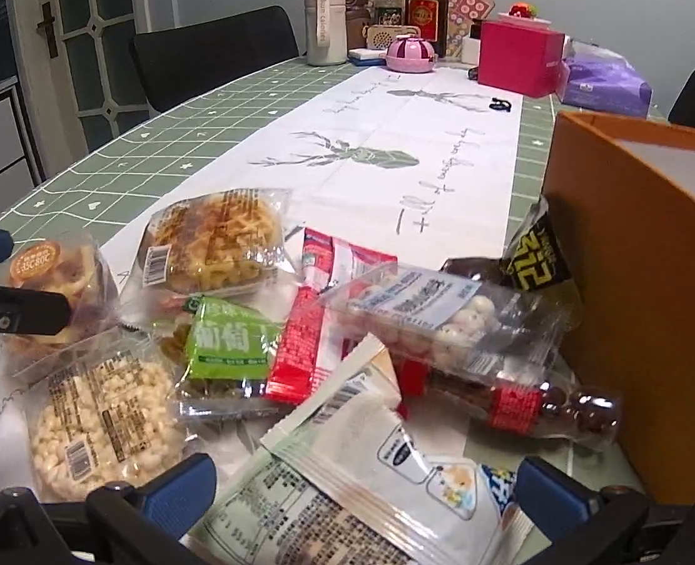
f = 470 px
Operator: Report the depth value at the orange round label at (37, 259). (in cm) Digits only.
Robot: 21.2
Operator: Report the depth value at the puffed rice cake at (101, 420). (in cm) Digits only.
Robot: 17.5
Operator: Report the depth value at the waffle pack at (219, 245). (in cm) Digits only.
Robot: 25.4
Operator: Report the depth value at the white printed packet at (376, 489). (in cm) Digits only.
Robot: 12.3
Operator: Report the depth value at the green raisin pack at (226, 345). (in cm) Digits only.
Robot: 19.5
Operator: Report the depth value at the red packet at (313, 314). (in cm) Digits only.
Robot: 22.2
